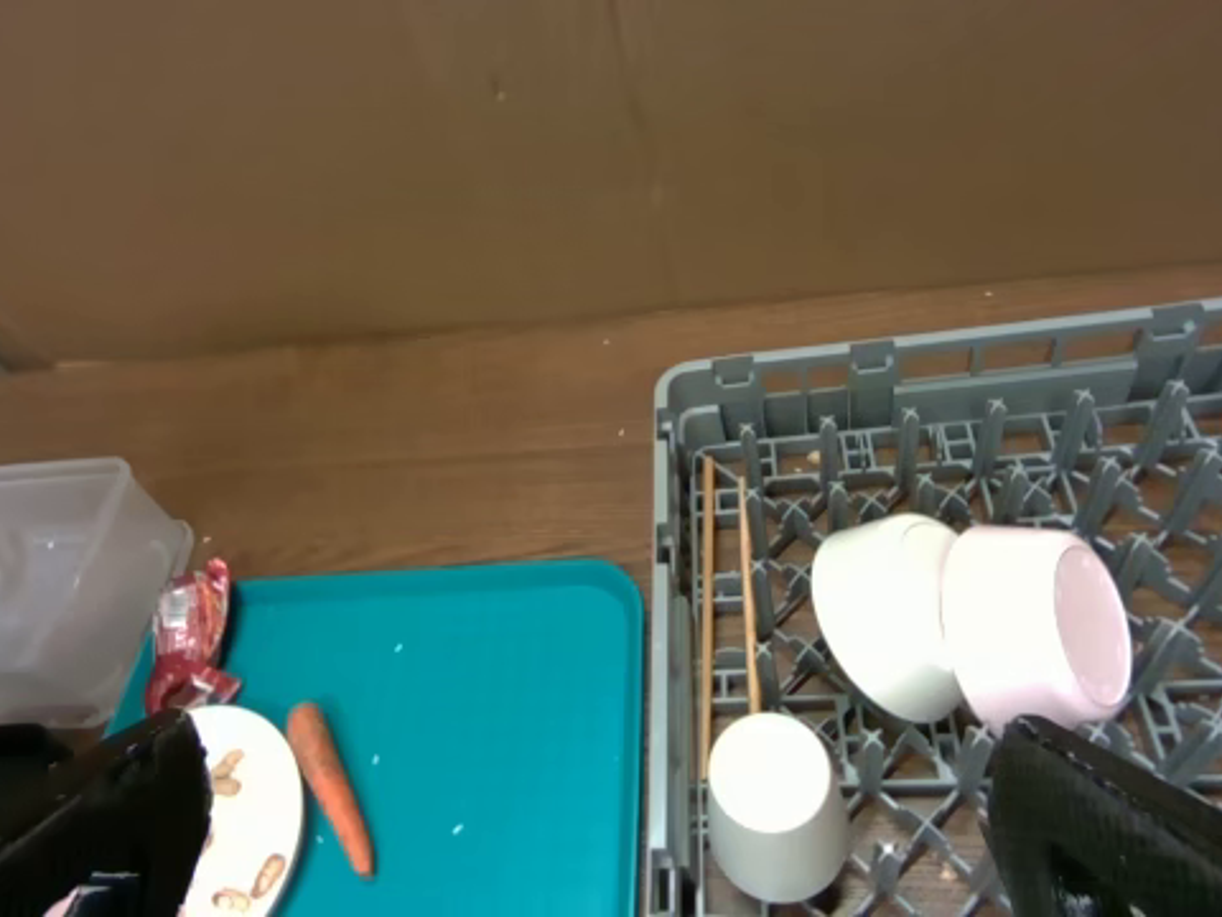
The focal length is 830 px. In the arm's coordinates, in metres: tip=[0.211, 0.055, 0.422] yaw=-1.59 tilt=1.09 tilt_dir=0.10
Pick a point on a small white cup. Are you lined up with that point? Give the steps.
Small white cup: at (782, 831)
Spot straight below the gripper: below the image
Error right in the image ≈ 0.014 m
Error up in the image ≈ 0.060 m
Image right, in the arm's axes = (cos(yaw), sin(yaw)) = (cos(-1.59), sin(-1.59)) = (-0.019, -1.000)
Image up, in the arm's axes = (-sin(yaw), cos(yaw)) = (1.000, -0.019)
Move = error right × image right + error up × image up = 0.014 × (-0.019, -1.000) + 0.060 × (1.000, -0.019) = (0.060, -0.015) m
New position = tip + move = (0.211, 0.055) + (0.060, -0.015) = (0.271, 0.040) m
Length of the move = √(0.060² + (-0.015)²) = 0.062 m
Lined up (within 0.02 m)? 0.062 ≥ 0.02, so no
